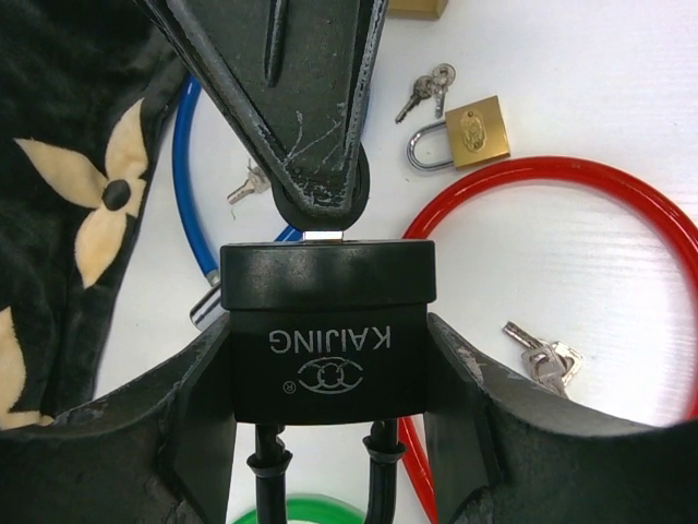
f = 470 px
Prompt: Could you check which is nearer to the camera, the key near (323, 234) or the white table near (579, 66)?
Response: key

Prompt: Going by depth from the camera, is the brass padlock near (476, 131) the nearer one relative to the spot at pixel (172, 288)? Reply YES or NO.
Response: YES

Prompt: Which one is closer to the lens, the spot at pixel (340, 408) or the spot at pixel (602, 161), in this image?
Response: spot at pixel (340, 408)

Prompt: Give the 3D distance separating the white table near (579, 66) and the brass padlock near (476, 131). I need it in centimetres. Round it. Number only.
Response: 7

Prompt: Measure the spot at pixel (276, 193) to the spot at pixel (525, 381), straight line. I need it in centimetres. Round it. Number only.
Response: 7

Prompt: nearer the camera? the spot at pixel (525, 381) or the spot at pixel (303, 187)
Response: spot at pixel (525, 381)

Prompt: Need depth of the spot at pixel (276, 193) from the camera. I need it in centimetres. Round it. Number only.
Response: 12

Prompt: What is the true 3D distance from the key near (323, 234) to the spot at pixel (602, 161)? I need it in centimetres. Round it. Number only.
Response: 19

